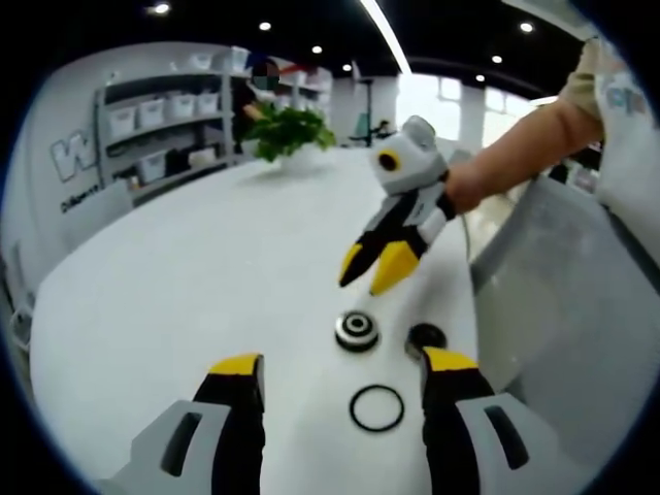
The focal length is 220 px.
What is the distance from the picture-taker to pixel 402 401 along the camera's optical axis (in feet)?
0.489

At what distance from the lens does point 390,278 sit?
0.175m

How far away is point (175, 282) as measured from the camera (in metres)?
0.278

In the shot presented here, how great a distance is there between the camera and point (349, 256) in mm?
218

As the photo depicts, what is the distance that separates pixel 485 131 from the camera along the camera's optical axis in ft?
10.640

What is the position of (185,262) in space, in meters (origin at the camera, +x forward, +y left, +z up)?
(0.323, 0.271, -0.015)

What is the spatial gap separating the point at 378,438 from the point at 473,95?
17.246ft

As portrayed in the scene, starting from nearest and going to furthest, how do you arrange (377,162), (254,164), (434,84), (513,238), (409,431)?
(409,431)
(377,162)
(513,238)
(254,164)
(434,84)

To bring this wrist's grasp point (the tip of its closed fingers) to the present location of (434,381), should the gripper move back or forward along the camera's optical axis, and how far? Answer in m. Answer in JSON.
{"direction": "back", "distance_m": 0.043}

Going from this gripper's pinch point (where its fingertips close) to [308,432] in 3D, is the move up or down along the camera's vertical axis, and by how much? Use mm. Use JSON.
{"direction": "down", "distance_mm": 82}

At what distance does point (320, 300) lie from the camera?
259 millimetres

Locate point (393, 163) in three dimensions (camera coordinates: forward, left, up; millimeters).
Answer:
(214, -59, 96)

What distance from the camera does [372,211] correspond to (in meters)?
0.486

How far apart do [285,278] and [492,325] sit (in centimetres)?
29.4

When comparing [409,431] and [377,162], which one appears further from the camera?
[377,162]

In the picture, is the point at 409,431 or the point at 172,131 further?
the point at 172,131

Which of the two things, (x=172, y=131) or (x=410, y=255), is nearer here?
(x=410, y=255)

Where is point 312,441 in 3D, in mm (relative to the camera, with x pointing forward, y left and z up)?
(123, 19, -145)

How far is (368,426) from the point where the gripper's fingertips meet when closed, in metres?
0.084

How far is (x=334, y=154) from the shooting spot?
1332 mm

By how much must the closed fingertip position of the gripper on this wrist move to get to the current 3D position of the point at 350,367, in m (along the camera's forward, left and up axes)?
(0.068, -0.008, -0.046)

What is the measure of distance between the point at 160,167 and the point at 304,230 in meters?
2.162

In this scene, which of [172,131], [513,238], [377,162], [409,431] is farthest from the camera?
[172,131]

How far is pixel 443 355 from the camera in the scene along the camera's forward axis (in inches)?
3.54

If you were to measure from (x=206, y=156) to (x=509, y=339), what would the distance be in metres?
2.699

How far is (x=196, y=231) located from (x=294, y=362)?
40.1 centimetres

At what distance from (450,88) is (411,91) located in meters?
0.847
